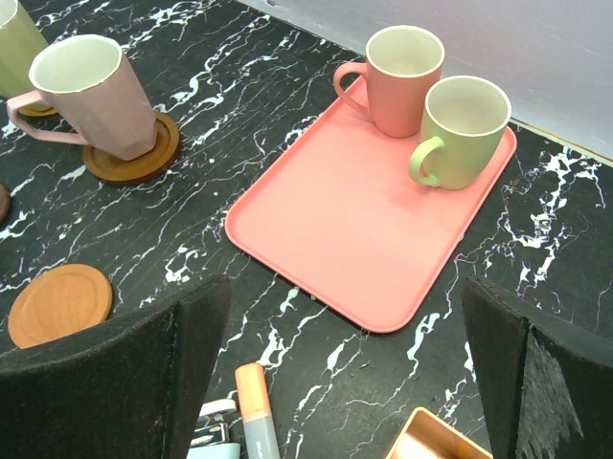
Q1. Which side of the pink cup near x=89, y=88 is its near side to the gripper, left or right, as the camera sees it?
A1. right

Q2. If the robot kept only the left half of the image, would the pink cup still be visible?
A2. yes

